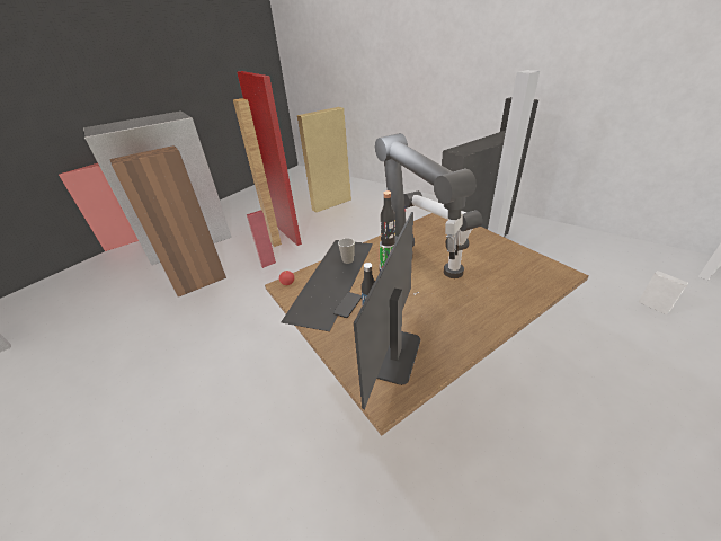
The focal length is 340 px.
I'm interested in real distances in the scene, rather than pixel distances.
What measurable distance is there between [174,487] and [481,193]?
2698 millimetres

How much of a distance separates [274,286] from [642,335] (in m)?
2.421

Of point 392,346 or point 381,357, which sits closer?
point 381,357

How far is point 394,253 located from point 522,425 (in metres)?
1.459

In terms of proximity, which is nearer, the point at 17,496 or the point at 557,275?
the point at 557,275

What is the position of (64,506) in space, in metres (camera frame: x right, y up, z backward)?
(-1.436, -1.146, -1.651)

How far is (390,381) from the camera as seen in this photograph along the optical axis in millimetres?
1088

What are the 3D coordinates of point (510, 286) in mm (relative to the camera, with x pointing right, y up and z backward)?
(633, -69, -1431)

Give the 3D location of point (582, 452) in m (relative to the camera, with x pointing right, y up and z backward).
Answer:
(1.116, -0.913, -1.705)

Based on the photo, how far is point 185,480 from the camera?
1.713 metres

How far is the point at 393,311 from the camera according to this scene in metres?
1.017

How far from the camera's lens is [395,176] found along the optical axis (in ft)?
4.665

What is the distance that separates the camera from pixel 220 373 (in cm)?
223.2

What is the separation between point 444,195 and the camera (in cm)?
112.1

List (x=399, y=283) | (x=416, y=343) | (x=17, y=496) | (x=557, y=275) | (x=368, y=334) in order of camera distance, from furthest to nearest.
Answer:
(x=17, y=496) → (x=557, y=275) → (x=416, y=343) → (x=399, y=283) → (x=368, y=334)

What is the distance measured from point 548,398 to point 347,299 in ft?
4.572

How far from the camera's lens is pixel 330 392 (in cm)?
206.7

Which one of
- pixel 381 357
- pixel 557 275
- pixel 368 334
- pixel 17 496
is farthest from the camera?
pixel 17 496

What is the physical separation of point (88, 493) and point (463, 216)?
222.0cm

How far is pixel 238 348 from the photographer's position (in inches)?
94.29

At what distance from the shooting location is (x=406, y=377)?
1094 millimetres

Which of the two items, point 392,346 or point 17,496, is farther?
point 17,496

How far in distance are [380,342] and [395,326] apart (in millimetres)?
96
